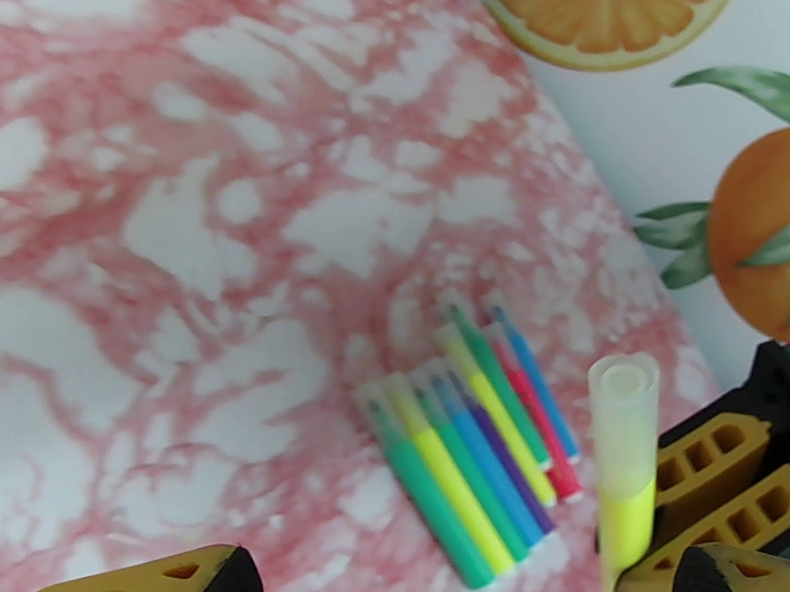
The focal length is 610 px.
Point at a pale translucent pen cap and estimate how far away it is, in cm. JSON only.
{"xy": [623, 383], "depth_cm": 12.0}
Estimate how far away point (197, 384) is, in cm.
24.7
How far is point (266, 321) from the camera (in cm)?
29.0
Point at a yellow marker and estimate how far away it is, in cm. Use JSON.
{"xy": [445, 474], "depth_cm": 30.9}
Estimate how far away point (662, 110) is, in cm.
66.2
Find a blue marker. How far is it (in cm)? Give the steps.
Location: (497, 307)
Opposite edges: (489, 294), (579, 458)
Size in the image = √((579 − 489)² + (458 − 294)²) = 187 px
Real size ≈ 13.2 cm
Depth = focal length × real size ÷ size in the image = 610 × 13.2 ÷ 187 = 43.1 cm
